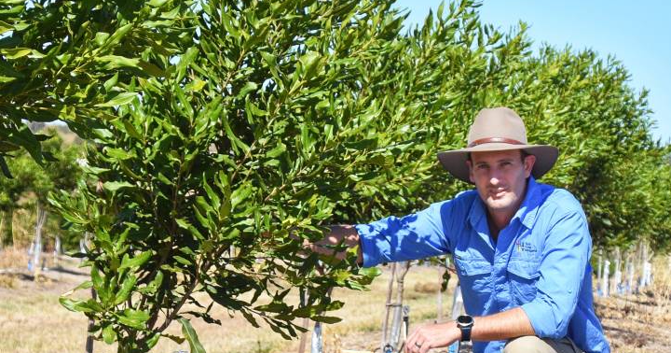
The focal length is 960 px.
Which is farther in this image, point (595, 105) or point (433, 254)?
point (595, 105)

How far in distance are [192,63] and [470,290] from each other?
194 cm

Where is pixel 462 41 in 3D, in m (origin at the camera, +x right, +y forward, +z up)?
(1.40, 10.52, 1.48)

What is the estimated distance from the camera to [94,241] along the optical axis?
484cm

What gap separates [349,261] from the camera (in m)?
5.13

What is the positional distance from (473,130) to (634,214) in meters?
17.1

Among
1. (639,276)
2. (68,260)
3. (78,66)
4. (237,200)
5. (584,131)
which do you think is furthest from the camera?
(68,260)

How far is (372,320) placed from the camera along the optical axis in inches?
890

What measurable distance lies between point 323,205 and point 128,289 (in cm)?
105

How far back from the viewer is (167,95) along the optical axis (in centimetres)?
499

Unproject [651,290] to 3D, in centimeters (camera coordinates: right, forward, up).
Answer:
(1270, 3763, -458)

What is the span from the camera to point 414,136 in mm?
6952

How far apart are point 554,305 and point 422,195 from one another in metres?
5.22

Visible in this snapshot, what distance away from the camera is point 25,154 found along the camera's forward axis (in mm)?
38545

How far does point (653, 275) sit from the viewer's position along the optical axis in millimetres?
43956

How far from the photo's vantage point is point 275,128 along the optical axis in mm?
5338

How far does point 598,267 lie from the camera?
117 ft

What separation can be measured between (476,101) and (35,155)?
269 inches

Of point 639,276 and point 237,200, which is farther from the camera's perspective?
point 639,276

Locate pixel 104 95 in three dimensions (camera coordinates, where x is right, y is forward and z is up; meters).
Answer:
(-0.93, 4.00, 0.33)

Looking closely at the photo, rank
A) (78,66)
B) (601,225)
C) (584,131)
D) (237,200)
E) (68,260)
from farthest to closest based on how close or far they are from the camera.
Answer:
(68,260), (601,225), (584,131), (237,200), (78,66)

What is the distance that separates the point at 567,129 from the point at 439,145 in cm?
648

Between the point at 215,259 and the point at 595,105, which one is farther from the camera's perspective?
the point at 595,105
